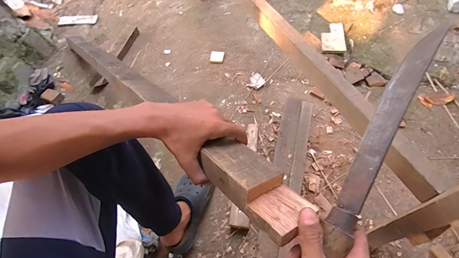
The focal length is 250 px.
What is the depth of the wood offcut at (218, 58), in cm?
112.0
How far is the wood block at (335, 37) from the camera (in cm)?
112.2
